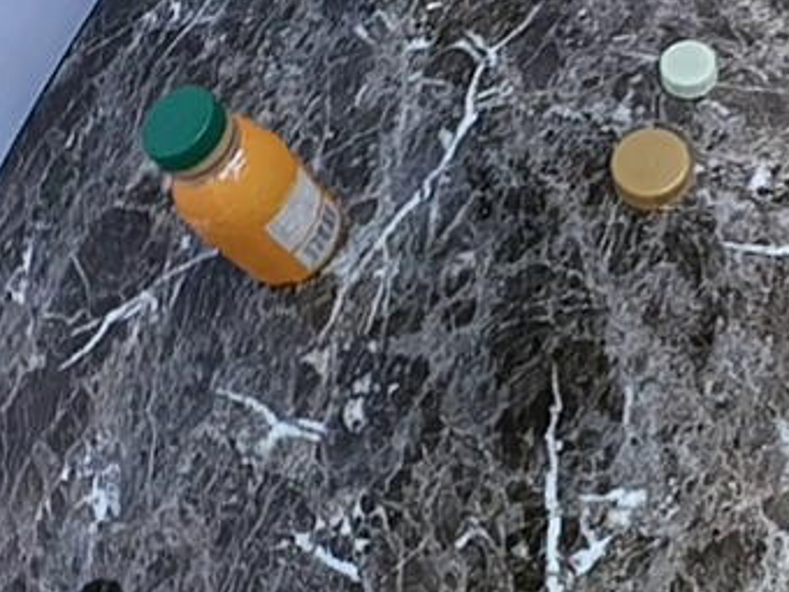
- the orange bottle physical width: 61 millimetres
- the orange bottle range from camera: 359 millimetres
